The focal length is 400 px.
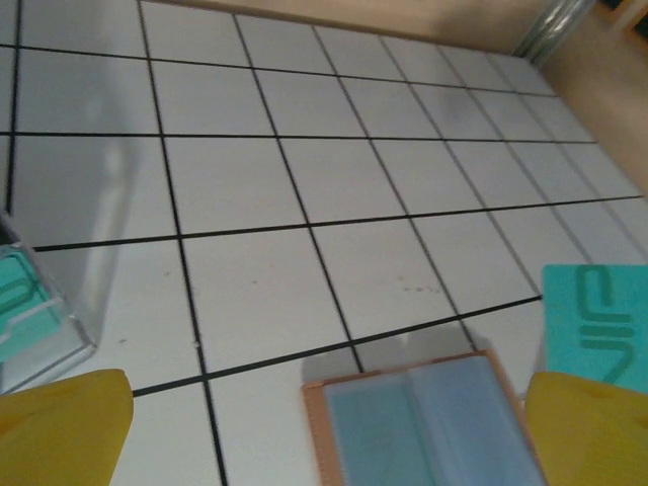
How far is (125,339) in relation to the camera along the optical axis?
0.233m

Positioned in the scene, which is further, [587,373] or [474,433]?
[474,433]

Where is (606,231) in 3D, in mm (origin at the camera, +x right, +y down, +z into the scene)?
(330, -16, 460)

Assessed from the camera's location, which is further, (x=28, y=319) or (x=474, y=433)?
(x=474, y=433)

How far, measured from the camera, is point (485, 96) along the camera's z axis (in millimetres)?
546

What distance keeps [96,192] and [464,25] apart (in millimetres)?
594

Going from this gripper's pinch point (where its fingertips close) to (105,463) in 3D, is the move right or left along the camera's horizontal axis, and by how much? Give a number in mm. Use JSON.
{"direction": "left", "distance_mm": 48}

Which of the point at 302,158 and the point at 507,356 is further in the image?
the point at 302,158

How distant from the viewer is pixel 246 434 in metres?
0.225

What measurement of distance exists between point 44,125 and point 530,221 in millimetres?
450

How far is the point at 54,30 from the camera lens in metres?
0.351

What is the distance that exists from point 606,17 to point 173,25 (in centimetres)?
63.0

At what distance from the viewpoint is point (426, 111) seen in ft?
1.558

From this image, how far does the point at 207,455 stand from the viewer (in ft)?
0.702

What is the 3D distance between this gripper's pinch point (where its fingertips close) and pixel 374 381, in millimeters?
174

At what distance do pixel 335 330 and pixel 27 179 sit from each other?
0.232 m

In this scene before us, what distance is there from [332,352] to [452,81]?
1.419ft

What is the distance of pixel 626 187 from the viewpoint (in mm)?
534

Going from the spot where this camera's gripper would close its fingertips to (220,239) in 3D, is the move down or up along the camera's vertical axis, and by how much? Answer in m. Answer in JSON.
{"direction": "up", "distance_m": 0.038}

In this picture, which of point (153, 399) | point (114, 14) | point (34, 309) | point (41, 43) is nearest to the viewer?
point (34, 309)

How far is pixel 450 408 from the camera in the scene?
26.4 centimetres

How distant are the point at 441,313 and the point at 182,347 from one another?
7.67 inches

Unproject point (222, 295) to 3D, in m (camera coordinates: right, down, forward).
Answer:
(-0.067, 0.033, 0.267)

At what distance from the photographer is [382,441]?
0.239 metres

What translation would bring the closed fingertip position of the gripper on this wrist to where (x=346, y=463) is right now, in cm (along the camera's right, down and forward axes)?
(1.3, 8.9, 13.2)

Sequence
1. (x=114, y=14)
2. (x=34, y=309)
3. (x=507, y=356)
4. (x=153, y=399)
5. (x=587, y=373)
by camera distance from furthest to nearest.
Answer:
1. (x=114, y=14)
2. (x=507, y=356)
3. (x=153, y=399)
4. (x=34, y=309)
5. (x=587, y=373)

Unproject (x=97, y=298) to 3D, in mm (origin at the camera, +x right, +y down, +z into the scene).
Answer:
(-135, 32, 240)
